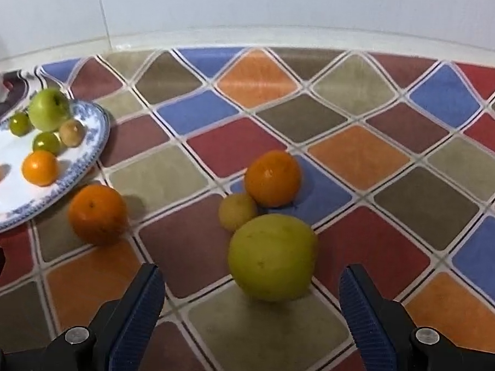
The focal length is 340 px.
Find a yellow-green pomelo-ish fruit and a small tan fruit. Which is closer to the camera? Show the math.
Yellow-green pomelo-ish fruit: pixel (272, 258), depth ≈ 16.2 cm
Small tan fruit: pixel (237, 212), depth ≈ 21.5 cm
Compare the depths: 16.2 < 21.5
Closer to the camera: yellow-green pomelo-ish fruit
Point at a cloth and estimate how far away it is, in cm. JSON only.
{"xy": [356, 141], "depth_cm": 29.3}
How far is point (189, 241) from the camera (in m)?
0.22
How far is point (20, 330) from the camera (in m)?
0.17
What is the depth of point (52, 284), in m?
0.20
